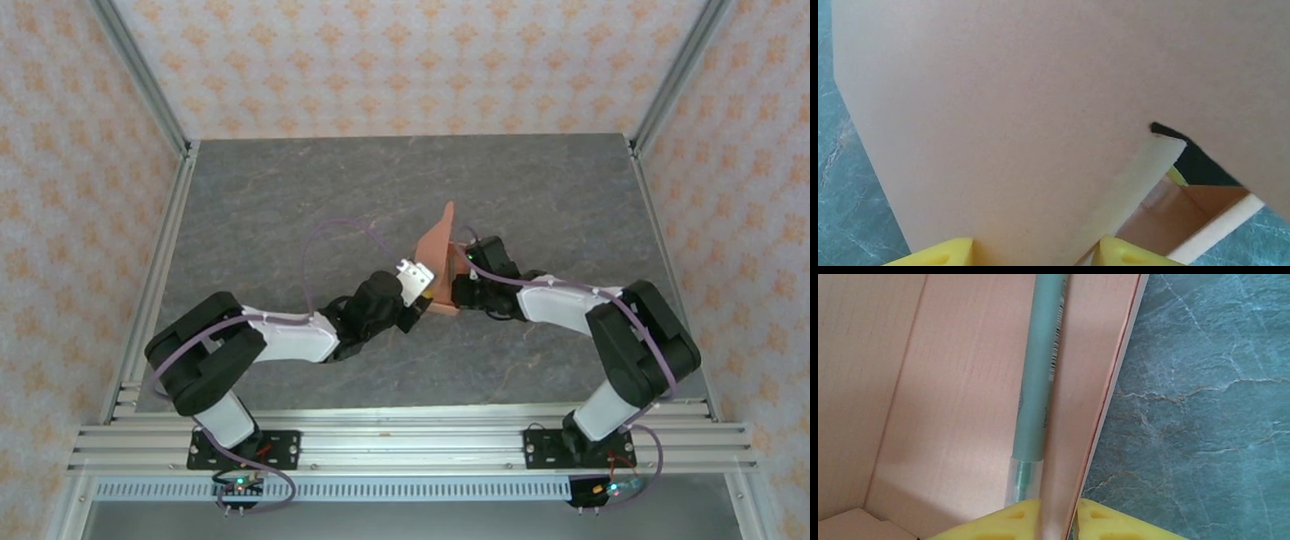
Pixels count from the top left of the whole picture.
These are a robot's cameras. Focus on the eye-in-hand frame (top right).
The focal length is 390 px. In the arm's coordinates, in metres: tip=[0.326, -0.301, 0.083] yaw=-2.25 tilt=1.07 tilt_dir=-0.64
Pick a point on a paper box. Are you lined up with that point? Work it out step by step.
Paper box: pixel (1043, 25)
Going straight down, the gripper lands at: (1032, 258)
Gap right in the image ≈ 0.007 m
Gap up in the image ≈ 0.028 m
Image right, in the arm's axes = (cos(yaw), sin(yaw)) = (cos(-2.25), sin(-2.25)) = (-0.628, -0.778)
Image up, in the arm's axes = (-sin(yaw), cos(yaw)) = (0.778, -0.628)
Move = gap right · image right + gap up · image up = 0.007 · (-0.628, -0.778) + 0.028 · (0.778, -0.628) = (0.017, -0.023) m
New position = tip + move = (0.326, -0.301) + (0.017, -0.023) = (0.343, -0.324) m
Distance to move = √(0.017² + (-0.023)²) = 0.029 m
Lined up (within 0.02 m)? 0.029 ≥ 0.02, so no
